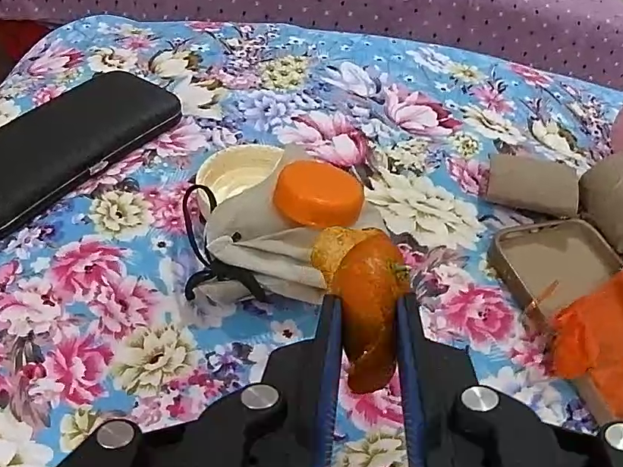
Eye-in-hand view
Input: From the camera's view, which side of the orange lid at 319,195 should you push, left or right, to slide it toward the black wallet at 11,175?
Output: Right
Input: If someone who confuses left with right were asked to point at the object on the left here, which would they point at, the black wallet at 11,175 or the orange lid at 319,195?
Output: The orange lid
